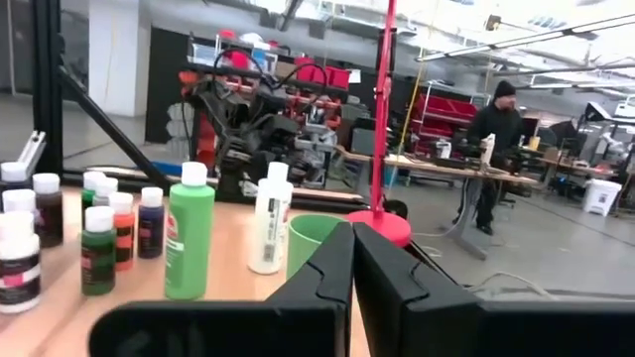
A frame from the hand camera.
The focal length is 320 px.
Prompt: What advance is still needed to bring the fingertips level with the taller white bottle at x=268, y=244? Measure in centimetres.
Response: 30.1 centimetres

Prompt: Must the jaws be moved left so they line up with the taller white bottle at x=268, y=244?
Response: yes

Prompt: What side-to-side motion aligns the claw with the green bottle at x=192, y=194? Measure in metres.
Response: 0.152 metres to the left

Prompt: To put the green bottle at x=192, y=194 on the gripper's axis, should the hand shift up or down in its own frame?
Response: down

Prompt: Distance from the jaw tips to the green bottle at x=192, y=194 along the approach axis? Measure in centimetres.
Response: 23.3 centimetres

